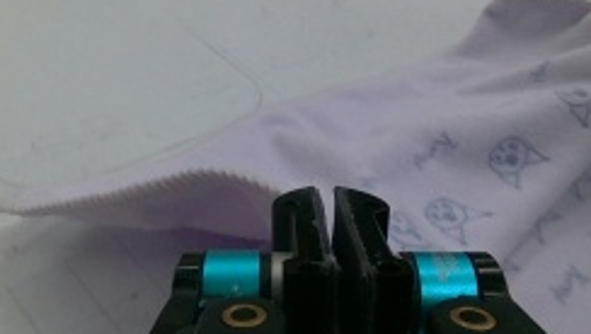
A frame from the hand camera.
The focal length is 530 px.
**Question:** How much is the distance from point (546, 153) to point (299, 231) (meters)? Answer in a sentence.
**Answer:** The segment joining point (546, 153) and point (299, 231) has a length of 0.204 m.

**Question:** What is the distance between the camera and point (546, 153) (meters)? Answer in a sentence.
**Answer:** The camera sees point (546, 153) at a depth of 0.256 m.

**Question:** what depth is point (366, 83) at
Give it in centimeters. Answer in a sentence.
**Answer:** In camera coordinates, point (366, 83) has a depth of 29.5 cm.

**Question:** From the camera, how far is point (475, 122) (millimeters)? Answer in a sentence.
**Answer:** Point (475, 122) lies at roughly 258 mm from the camera.

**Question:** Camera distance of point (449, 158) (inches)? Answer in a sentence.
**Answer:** Relative to the camera, point (449, 158) sits at a depth of 9.8 in.

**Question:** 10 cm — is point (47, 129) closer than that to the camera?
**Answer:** No

